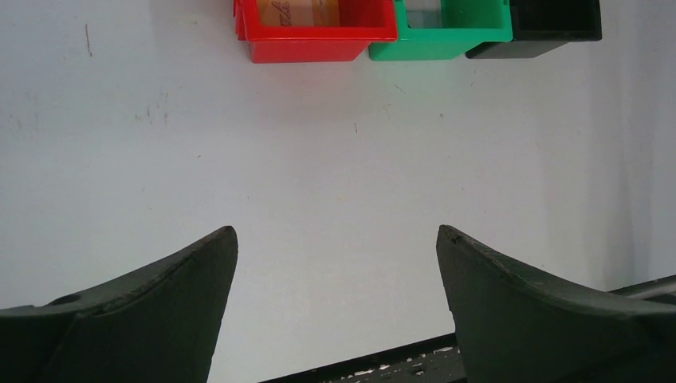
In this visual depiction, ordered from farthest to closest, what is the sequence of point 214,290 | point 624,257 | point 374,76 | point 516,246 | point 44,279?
point 624,257 > point 516,246 > point 374,76 > point 44,279 > point 214,290

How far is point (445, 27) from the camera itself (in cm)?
37.5

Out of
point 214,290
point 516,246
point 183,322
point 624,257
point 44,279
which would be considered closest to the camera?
point 183,322

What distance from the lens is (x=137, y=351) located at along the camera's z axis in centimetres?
7.6

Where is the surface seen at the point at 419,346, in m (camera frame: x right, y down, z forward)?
(0.089, 0.170, 0.378)

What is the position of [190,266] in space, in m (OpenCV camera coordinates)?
(-0.045, 0.022, 0.103)

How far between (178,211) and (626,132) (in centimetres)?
58.7

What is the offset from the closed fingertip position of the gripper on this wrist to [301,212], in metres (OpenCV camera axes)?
(-0.036, 0.001, 0.185)

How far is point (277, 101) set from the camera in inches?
12.84

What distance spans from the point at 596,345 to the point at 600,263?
0.524 m

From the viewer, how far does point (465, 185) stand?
0.395m

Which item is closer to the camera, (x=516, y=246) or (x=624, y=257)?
(x=516, y=246)

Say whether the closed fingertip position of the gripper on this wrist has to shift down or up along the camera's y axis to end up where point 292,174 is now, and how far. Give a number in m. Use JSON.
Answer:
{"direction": "up", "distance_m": 0.036}

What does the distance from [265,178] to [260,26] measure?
5.20 inches

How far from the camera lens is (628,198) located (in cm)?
48.5

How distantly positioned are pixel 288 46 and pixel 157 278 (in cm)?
24.1

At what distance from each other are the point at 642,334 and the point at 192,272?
0.104m

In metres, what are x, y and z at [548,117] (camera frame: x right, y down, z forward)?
(0.266, -0.096, 0.435)

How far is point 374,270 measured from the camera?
360mm

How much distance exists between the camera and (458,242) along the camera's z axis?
0.406 ft

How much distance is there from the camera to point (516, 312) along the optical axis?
0.082 metres

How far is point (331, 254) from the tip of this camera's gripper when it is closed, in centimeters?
20.0

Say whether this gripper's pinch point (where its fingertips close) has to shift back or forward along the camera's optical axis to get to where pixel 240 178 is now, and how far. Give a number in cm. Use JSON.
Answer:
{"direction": "forward", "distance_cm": 16.6}

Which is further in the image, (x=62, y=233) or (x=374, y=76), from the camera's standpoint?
(x=374, y=76)

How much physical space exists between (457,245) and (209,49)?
28.4cm

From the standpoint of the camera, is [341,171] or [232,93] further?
[341,171]

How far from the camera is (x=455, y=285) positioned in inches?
4.93
